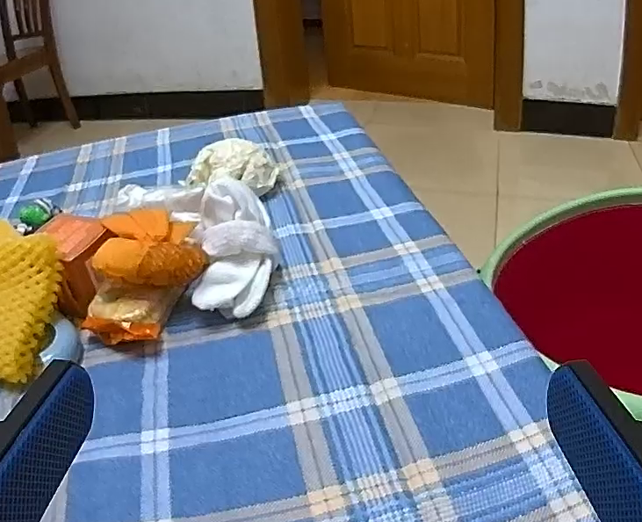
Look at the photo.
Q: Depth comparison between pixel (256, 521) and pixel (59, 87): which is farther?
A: pixel (59, 87)
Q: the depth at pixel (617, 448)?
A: around 0.078 meters
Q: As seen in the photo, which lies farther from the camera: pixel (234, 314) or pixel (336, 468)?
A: pixel (234, 314)
